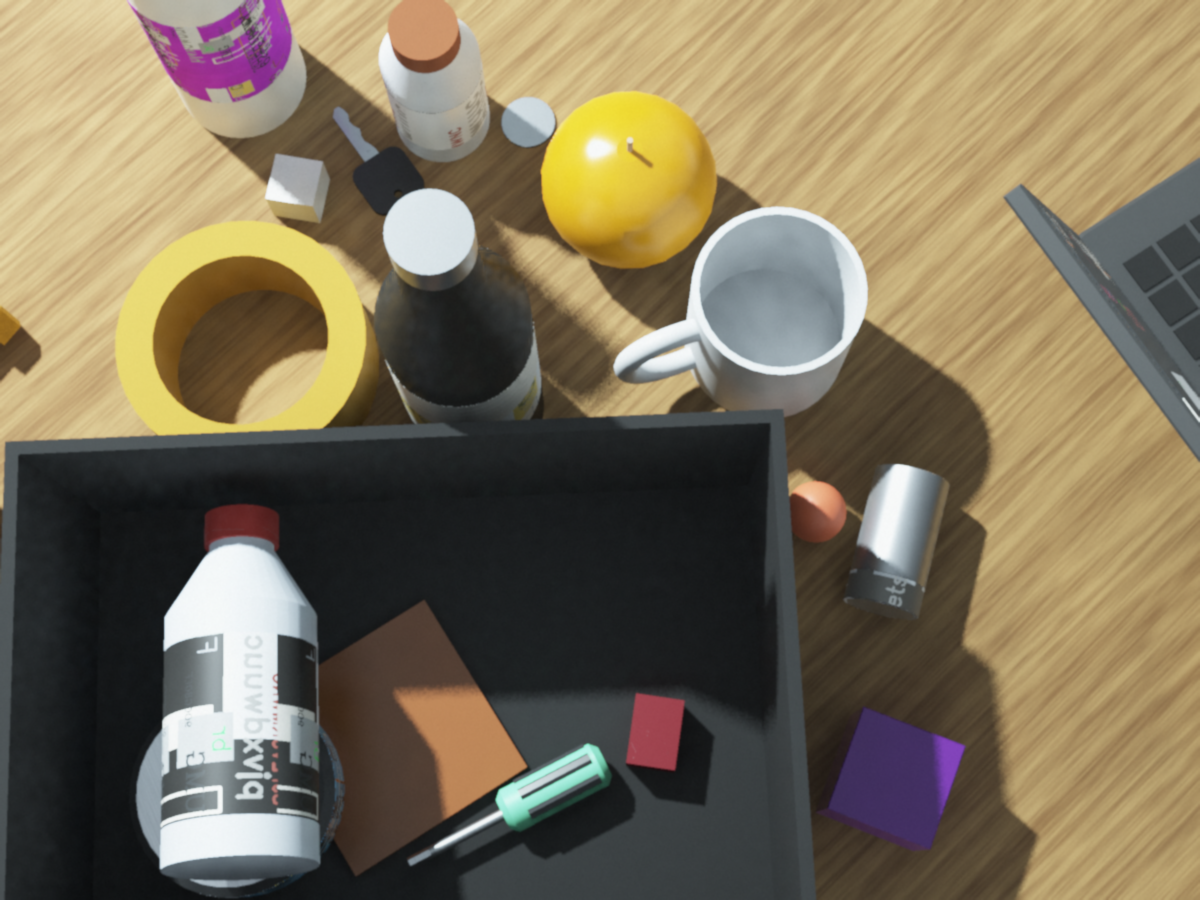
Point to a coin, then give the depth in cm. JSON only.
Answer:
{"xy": [528, 122], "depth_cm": 86.1}

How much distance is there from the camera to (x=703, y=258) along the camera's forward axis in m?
0.77

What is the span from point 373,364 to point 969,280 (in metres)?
0.28

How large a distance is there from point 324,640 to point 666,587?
152 millimetres

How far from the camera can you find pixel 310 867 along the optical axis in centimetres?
71.5

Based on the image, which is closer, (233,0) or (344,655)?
(233,0)

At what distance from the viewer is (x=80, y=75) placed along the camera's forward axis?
0.87 meters

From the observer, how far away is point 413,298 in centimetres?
63.7

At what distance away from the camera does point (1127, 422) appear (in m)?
0.83

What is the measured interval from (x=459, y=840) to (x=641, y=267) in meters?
0.26

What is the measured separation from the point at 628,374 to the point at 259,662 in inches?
7.86

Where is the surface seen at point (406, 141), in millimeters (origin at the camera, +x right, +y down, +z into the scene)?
(-90, -143, 853)

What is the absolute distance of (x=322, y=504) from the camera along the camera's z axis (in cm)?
81.9

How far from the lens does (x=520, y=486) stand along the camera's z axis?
80.1cm

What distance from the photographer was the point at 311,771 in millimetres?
710

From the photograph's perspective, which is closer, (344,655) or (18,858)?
(18,858)

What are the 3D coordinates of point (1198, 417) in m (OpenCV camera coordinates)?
(0.212, -0.012, 0.650)

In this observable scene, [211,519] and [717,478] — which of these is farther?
[717,478]
